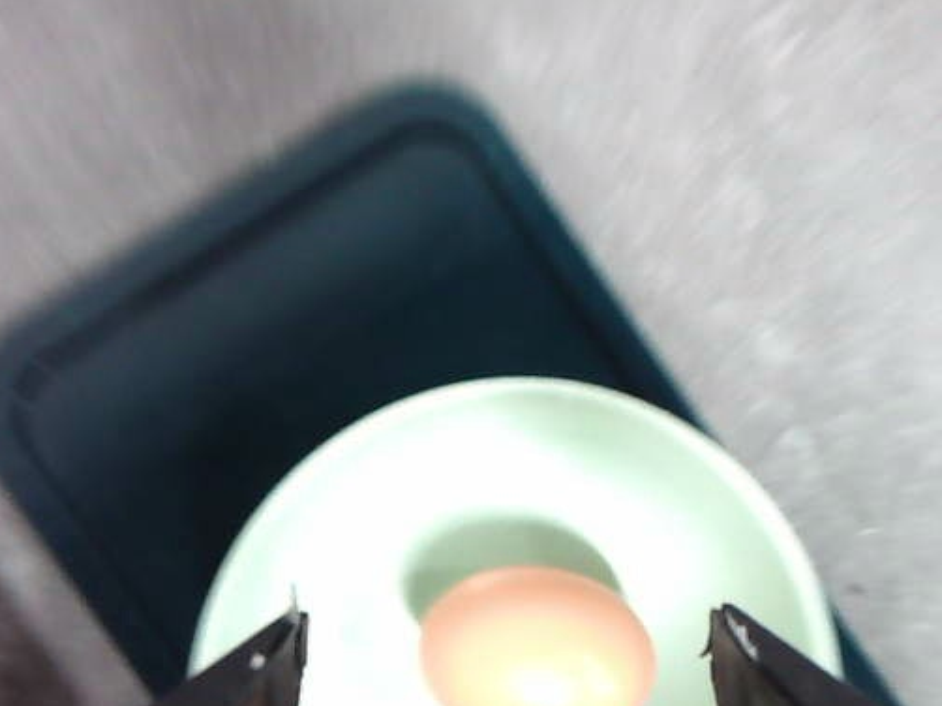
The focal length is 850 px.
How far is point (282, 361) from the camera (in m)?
0.237
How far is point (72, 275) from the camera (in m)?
0.234
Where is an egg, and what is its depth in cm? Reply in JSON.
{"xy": [537, 656], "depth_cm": 21.6}
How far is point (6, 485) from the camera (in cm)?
22.6
